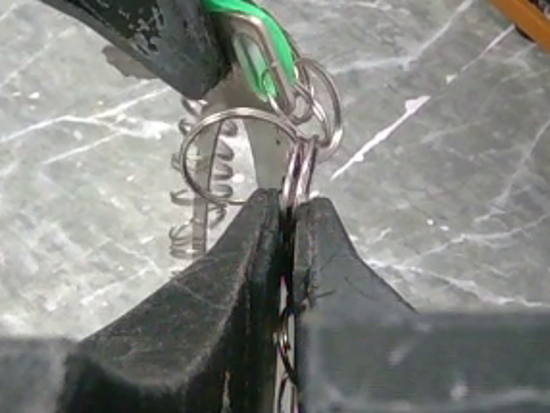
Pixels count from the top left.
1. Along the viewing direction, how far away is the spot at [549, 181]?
about 21.0 in
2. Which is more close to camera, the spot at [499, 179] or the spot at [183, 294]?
the spot at [183, 294]
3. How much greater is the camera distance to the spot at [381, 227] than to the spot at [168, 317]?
about 17.1 in
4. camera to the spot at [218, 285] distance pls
about 4.0 in
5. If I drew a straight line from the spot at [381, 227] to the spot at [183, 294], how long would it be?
about 17.1 in
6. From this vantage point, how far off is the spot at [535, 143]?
about 21.4 in
